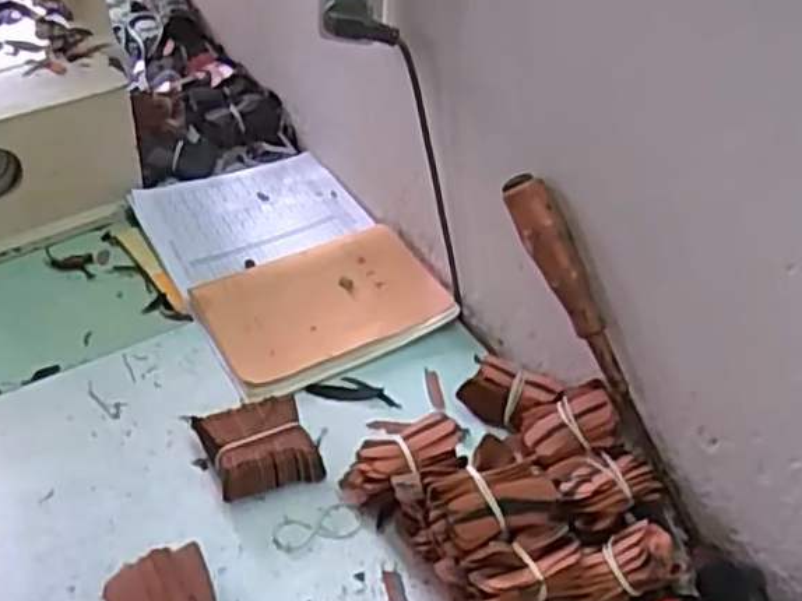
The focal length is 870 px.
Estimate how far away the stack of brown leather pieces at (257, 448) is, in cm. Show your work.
Opposite edges: (207, 462), (310, 436)
True size ≈ 8.0 cm
Size in pixels = √((310 - 207)² + (462 - 436)²) = 106 px
Distance = focal length × true size / size in pixels = 870 × 8.0 / 106 = 65.7 cm
